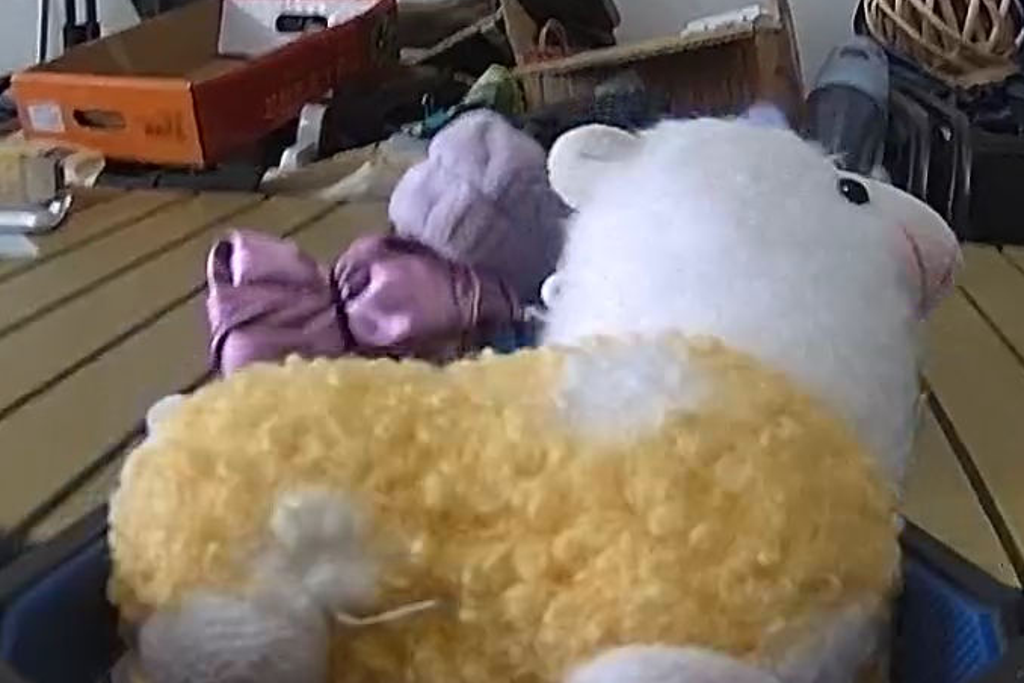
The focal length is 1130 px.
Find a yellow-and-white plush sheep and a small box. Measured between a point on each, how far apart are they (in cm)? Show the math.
Yellow-and-white plush sheep: at (600, 570), depth ≈ 9.9 cm
Small box: at (213, 98), depth ≈ 88.3 cm
Difference in the image plane ≈ 28.4 cm
Depth difference = 88.3 − 9.9 = 78.4 cm
Distance = √(difference in the image plane² + depth difference²) = √(28.4² + 78.4²) = 83.4 cm
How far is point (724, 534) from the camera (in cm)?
9.8
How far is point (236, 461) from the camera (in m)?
0.109
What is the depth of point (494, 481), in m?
0.106
